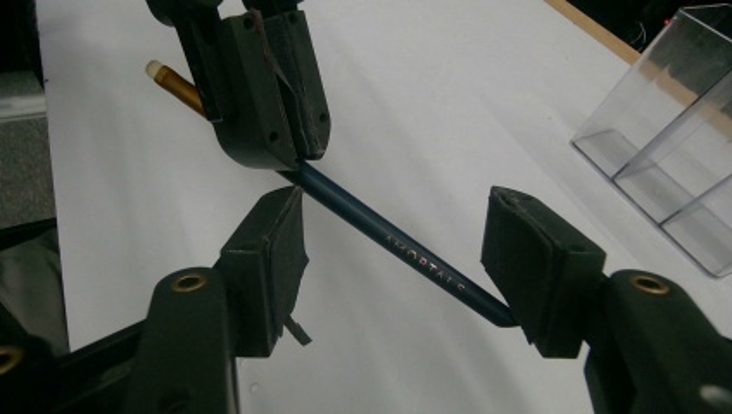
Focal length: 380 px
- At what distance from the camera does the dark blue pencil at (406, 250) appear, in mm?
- About 115 mm.
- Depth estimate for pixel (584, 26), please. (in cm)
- About 48.3 cm.
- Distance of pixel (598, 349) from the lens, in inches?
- About 2.7 in.
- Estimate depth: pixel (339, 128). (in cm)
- About 24.7 cm.
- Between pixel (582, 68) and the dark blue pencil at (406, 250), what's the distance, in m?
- About 0.357 m.
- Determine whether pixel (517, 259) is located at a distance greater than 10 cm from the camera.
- No.
